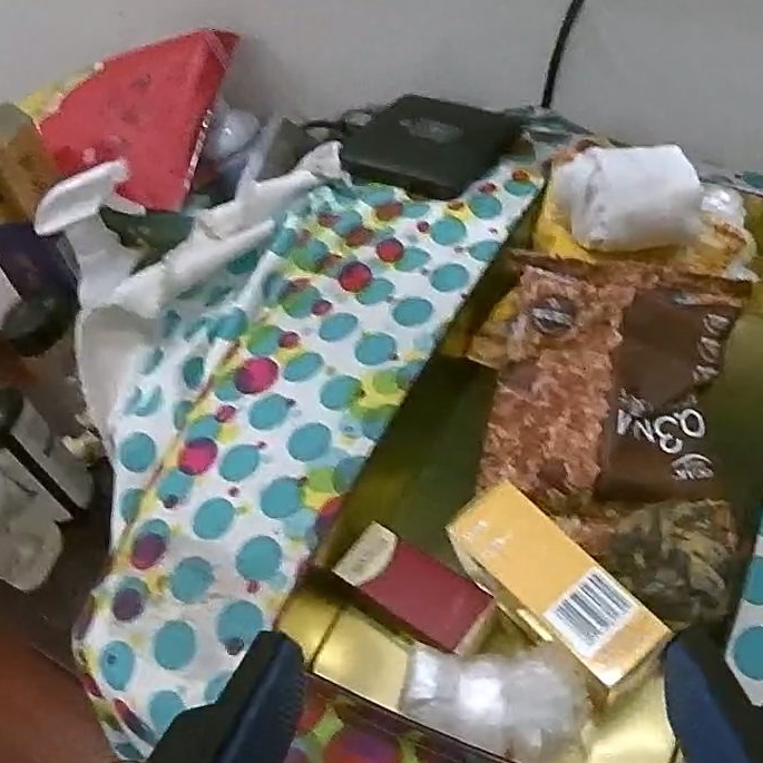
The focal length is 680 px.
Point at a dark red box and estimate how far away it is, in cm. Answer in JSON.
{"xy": [422, 597], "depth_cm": 25.9}
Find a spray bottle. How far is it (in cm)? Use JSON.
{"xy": [82, 224], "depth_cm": 42.0}
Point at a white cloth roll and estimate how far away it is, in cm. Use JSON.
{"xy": [634, 196], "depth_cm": 29.9}
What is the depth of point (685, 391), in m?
0.29
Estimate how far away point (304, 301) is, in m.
0.40
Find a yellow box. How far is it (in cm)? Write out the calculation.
Position in the image: (556, 597)
Endpoints: (466, 506), (639, 667)
Apparent size = √((639 − 466)² + (667 − 506)²) = 236 px
Actual size ≈ 8.5 cm
Distance from the camera = focal length × actual size / apparent size = 680 × 8.5 / 236 = 24.5 cm
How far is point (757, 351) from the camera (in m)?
0.35
